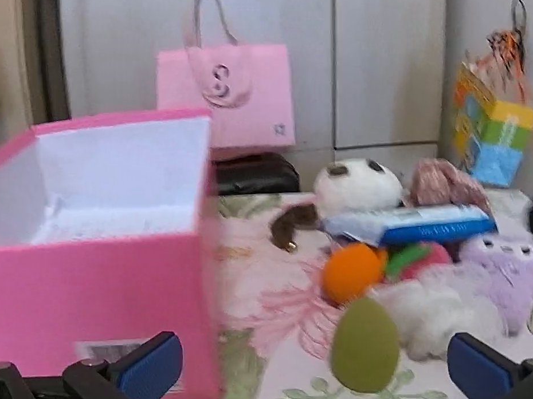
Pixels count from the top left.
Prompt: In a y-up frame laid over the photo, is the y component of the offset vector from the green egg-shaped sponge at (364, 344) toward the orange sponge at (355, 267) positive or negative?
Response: Positive.

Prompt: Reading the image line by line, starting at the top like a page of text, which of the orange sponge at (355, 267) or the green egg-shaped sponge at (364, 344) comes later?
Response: The green egg-shaped sponge.

